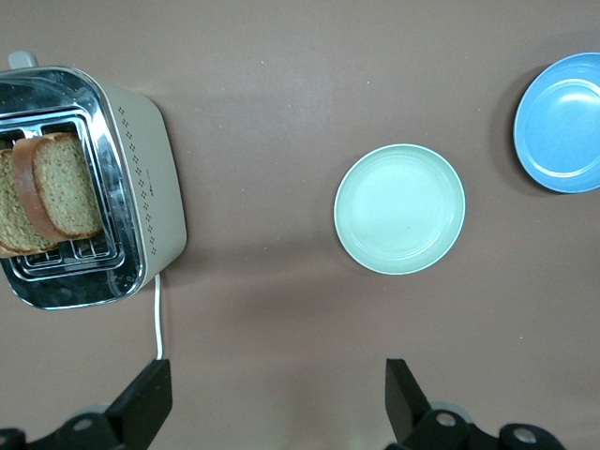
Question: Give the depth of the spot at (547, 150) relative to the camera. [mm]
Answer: about 543 mm

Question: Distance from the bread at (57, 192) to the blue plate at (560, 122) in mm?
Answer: about 659 mm

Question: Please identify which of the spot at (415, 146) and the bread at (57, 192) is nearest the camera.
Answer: the bread at (57, 192)

